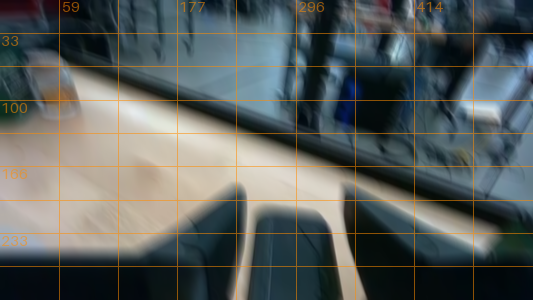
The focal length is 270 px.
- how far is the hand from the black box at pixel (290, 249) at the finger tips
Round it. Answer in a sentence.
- The fingertips are 2 cm from the black box at pixel (290, 249).
